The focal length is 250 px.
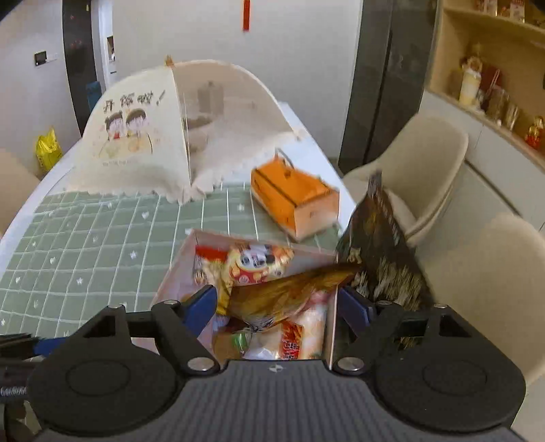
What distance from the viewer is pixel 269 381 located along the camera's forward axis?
0.166 feet

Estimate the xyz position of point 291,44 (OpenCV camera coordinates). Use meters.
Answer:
(0.111, -1.308, 1.445)

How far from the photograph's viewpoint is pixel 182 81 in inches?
19.73

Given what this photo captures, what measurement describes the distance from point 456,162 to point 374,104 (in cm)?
88.2

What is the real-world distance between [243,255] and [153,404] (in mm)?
276

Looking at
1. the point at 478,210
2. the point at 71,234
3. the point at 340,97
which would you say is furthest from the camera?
the point at 340,97

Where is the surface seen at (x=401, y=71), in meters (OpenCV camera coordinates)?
(0.701, -0.882, 1.088)

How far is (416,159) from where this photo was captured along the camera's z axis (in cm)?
94.7

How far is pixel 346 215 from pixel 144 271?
360 mm

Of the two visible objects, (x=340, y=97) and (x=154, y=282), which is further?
(x=340, y=97)

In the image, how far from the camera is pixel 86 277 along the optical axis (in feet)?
1.07

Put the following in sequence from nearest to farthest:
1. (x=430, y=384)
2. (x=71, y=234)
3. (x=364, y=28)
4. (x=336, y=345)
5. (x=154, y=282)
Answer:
(x=430, y=384) → (x=336, y=345) → (x=154, y=282) → (x=71, y=234) → (x=364, y=28)

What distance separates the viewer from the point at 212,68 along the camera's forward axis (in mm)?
569

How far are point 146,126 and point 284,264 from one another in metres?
0.42

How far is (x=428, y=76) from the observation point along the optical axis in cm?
89.6

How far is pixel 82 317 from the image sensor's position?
27.5 centimetres

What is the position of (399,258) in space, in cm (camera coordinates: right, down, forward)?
(11.1, 2.6, 20.9)

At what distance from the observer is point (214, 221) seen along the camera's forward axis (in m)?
0.43

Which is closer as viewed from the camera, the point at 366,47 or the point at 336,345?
the point at 336,345

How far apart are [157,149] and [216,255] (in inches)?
11.28

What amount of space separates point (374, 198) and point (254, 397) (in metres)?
0.27

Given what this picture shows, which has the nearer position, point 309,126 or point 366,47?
point 366,47

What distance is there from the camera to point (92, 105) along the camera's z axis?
27.89 inches
